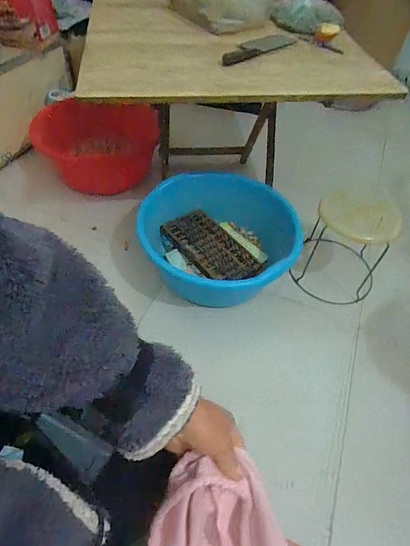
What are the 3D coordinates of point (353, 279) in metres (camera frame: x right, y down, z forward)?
(0.505, 0.023, 1.222)

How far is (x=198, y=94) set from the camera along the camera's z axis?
30.68 inches

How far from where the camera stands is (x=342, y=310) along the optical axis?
109.2cm

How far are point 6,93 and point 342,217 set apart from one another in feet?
4.17

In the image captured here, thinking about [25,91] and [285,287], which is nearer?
[285,287]

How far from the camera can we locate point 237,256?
1.15 meters

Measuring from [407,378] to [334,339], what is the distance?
0.21m

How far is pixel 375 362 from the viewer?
1014 millimetres

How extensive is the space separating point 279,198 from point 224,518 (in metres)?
0.94

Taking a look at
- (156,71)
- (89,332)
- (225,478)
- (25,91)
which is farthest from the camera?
(25,91)

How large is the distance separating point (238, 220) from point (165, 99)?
534 millimetres

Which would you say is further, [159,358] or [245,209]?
[245,209]

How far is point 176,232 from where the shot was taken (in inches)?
44.26

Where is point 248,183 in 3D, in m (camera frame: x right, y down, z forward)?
(0.134, -0.275, 1.100)

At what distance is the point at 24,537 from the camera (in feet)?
0.93

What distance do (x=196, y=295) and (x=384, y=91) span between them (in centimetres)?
69.9

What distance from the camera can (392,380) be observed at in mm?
996

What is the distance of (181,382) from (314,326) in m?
0.83

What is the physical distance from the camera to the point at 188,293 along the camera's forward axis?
1.06 meters

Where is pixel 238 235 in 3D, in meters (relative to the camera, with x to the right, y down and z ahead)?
(0.111, -0.125, 1.206)

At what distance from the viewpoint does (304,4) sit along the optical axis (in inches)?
40.50

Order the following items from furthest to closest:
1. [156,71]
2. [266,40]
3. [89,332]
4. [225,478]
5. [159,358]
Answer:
[266,40]
[156,71]
[225,478]
[159,358]
[89,332]

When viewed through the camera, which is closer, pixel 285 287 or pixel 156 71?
pixel 156 71
